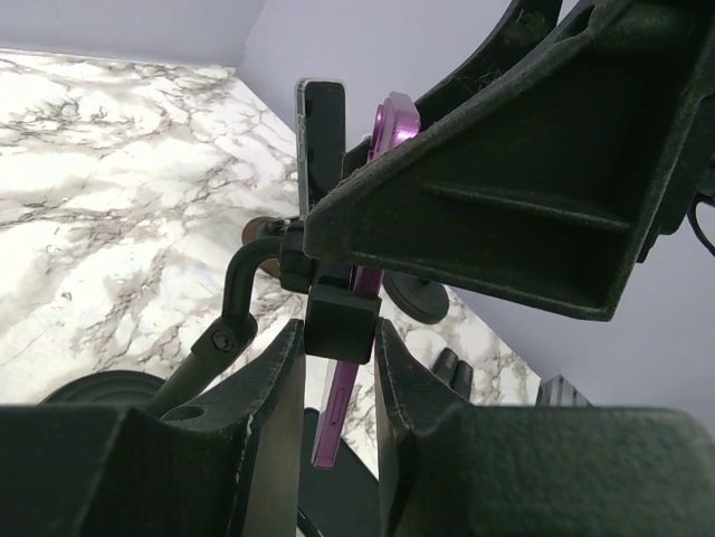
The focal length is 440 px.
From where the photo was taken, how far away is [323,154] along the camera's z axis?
42.0 centimetres

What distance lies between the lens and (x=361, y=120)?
2.273ft

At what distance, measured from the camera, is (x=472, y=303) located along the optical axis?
0.703 meters

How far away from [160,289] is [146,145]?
7.82 inches

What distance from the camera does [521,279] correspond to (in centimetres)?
11.3

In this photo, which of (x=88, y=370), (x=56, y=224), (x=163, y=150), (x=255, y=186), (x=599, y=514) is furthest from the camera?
(x=255, y=186)

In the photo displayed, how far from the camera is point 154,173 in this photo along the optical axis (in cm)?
45.9

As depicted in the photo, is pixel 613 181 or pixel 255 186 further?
pixel 255 186

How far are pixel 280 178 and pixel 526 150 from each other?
0.527 m

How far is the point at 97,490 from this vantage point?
0.116ft

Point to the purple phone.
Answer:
[385, 124]

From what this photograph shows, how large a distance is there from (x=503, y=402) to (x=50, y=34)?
2.271 ft

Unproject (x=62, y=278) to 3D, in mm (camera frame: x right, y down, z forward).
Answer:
(-226, 3, 327)

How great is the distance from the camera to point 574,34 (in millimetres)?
90

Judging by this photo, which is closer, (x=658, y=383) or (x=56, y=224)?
(x=56, y=224)

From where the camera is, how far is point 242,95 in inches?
27.22

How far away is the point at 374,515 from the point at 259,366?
0.962 feet

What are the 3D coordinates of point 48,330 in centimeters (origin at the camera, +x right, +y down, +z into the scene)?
(-21.5, 3.9, 29.8)
